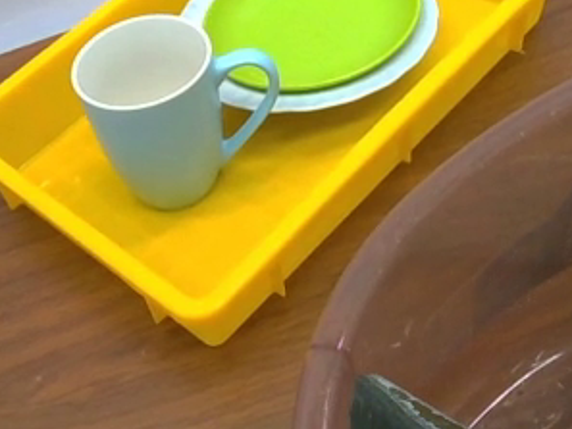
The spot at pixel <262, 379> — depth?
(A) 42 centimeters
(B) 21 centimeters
A
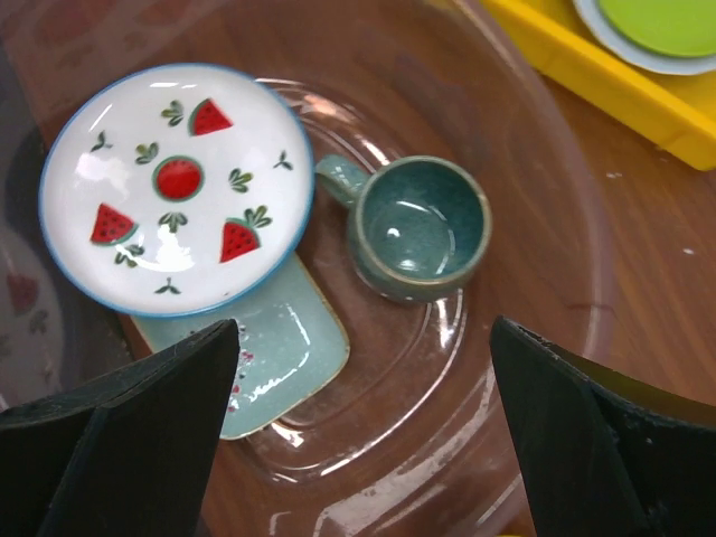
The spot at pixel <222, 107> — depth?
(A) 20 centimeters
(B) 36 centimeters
B
